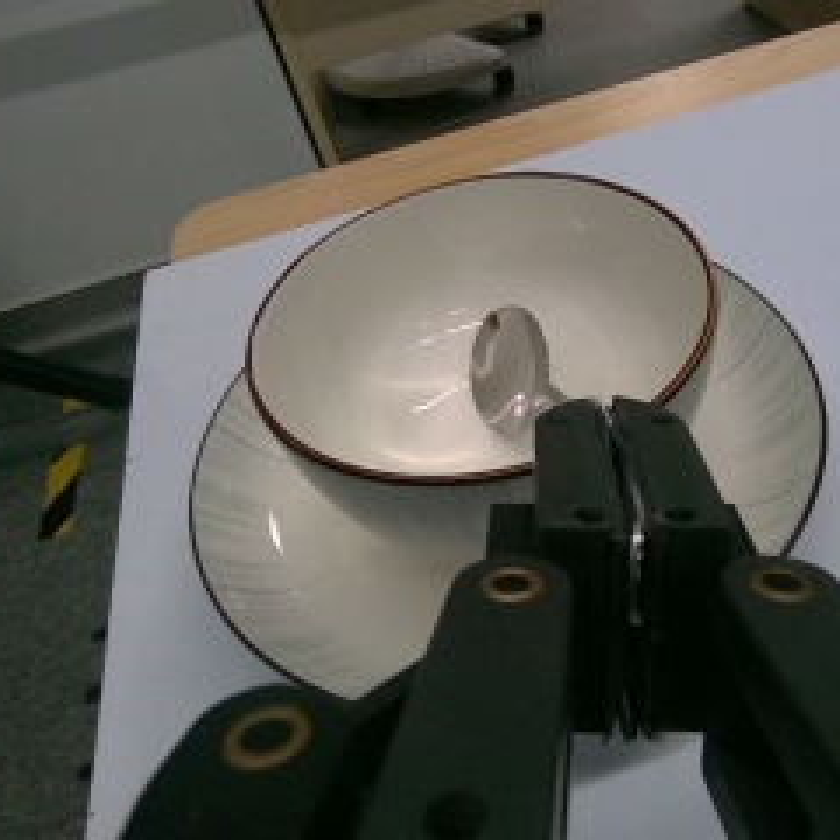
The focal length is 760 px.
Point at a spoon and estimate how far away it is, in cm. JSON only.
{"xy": [516, 393], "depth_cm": 20.8}
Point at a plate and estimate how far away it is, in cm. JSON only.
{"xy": [327, 593], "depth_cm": 20.5}
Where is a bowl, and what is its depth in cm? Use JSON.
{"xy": [554, 243], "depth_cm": 21.7}
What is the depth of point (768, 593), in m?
0.07
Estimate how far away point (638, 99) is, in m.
0.43
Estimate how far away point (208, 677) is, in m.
0.20
